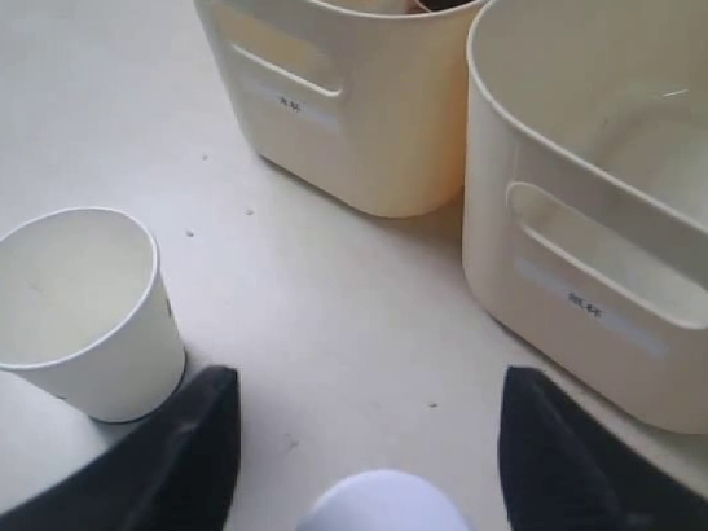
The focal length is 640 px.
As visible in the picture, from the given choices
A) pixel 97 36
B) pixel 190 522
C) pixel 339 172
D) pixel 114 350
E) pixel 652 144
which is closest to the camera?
pixel 190 522

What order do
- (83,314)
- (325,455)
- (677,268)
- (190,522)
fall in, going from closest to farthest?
(190,522) → (677,268) → (325,455) → (83,314)

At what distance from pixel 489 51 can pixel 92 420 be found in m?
0.246

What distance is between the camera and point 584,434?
9.2 cm

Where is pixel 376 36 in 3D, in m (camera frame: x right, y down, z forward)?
(0.009, -0.091, 0.250)

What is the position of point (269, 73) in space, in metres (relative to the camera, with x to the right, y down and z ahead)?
(-0.042, -0.095, 0.315)

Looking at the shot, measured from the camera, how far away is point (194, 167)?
40.2 centimetres

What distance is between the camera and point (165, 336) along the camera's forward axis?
0.282m

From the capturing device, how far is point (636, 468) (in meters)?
0.083

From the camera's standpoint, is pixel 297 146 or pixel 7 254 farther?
pixel 297 146

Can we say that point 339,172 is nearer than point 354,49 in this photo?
No

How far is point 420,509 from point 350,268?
0.226 m

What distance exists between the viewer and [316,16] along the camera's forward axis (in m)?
0.255

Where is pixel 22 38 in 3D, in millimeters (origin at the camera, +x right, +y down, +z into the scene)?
(-251, -172, 490)

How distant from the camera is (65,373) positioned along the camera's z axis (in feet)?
0.798

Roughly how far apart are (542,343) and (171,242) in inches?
8.32

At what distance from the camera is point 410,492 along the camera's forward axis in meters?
0.133

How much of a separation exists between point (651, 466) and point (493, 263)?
202 millimetres

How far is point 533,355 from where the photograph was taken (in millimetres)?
315

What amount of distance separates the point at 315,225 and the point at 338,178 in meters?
0.034

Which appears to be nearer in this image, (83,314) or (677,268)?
(677,268)

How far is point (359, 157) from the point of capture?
1.055ft

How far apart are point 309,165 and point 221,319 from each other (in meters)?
0.098
